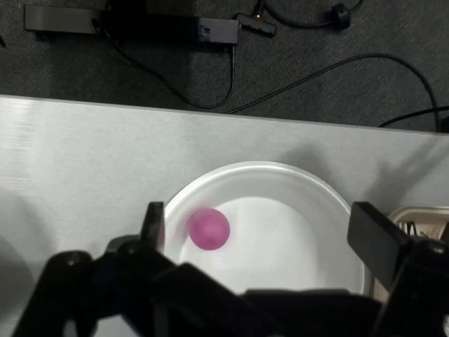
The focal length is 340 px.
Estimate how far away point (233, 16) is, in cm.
106.8
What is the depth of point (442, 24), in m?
1.124
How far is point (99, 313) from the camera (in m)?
0.115
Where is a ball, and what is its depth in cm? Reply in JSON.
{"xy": [209, 229], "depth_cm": 31.8}
